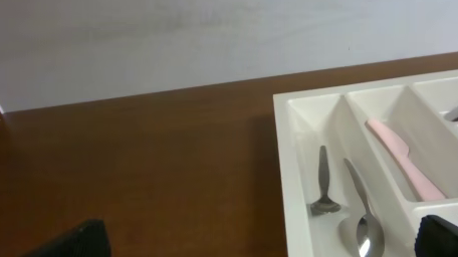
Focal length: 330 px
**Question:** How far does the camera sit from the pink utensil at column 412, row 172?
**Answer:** 33.1 cm

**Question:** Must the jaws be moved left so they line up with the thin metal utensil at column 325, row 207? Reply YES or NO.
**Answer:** NO

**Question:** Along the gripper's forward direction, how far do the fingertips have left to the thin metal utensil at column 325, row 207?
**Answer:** 17.3 cm

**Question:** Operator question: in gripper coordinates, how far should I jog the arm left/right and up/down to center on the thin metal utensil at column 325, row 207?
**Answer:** 5.9 cm to the right; 14.1 cm down

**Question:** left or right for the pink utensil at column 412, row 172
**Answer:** right

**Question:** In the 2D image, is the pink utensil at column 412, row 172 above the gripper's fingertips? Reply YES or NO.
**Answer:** YES

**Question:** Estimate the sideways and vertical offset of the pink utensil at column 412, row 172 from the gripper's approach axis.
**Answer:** 15.0 cm to the right; 12.2 cm down

